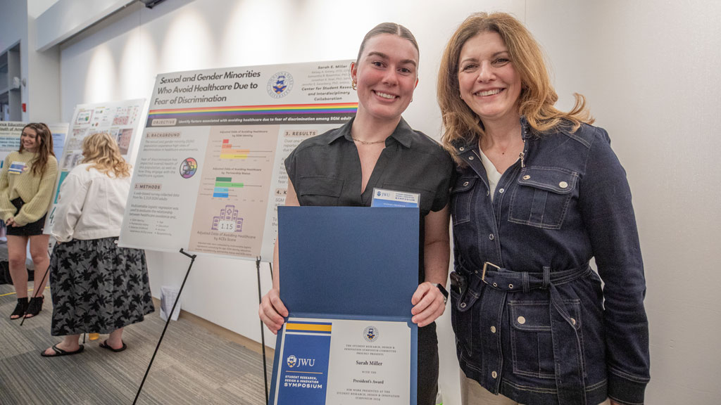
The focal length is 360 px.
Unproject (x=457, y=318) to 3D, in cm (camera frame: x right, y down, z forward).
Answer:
(30, 36, 112)

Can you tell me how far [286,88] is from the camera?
1913 mm

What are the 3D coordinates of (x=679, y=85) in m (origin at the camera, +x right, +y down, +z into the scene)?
(1.21, -0.44, 1.37)

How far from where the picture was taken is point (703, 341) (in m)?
1.38

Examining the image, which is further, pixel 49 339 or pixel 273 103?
pixel 49 339

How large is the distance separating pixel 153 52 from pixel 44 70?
3.29 m

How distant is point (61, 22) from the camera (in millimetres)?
5211

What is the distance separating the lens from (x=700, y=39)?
133 cm

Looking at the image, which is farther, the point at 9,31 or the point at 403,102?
the point at 9,31

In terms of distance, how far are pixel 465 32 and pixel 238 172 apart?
1.29 metres

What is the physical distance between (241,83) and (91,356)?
253cm

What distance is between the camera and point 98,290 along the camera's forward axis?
2789mm

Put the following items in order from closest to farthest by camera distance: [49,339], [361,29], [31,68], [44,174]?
[361,29] → [49,339] → [44,174] → [31,68]

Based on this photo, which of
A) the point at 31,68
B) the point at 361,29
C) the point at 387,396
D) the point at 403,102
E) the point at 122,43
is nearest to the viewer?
the point at 387,396

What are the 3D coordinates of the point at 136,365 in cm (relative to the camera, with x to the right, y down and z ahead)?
(-169, 123, 273)

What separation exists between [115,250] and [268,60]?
1.97 m

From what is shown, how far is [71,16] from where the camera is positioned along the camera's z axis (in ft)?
16.4

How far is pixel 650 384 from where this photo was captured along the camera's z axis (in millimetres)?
1496

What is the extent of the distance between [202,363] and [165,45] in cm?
329

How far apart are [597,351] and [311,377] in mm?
728

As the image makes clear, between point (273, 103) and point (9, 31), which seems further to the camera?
point (9, 31)

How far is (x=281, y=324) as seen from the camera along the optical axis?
0.95m

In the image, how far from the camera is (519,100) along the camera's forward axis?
1.08 m
